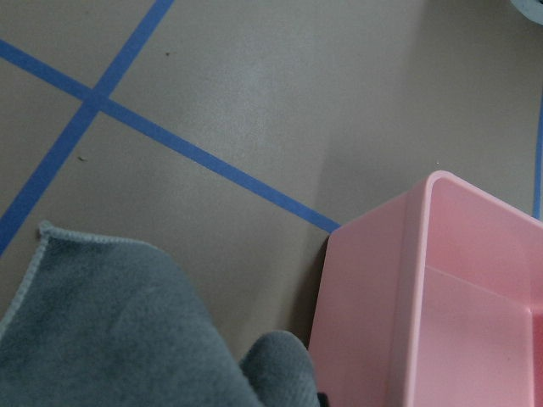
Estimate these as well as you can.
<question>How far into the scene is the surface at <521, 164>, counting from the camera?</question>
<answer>The camera is 41.1cm from the surface at <521, 164>.</answer>
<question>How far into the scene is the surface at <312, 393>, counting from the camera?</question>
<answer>The camera is 14.9cm from the surface at <312, 393>.</answer>
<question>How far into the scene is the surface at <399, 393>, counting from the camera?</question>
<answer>The camera is 16.2cm from the surface at <399, 393>.</answer>
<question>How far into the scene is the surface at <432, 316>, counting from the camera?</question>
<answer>The camera is 30.4cm from the surface at <432, 316>.</answer>
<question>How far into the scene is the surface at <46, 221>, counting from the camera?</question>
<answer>The camera is 20.9cm from the surface at <46, 221>.</answer>
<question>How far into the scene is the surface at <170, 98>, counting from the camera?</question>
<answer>The camera is 25.9cm from the surface at <170, 98>.</answer>
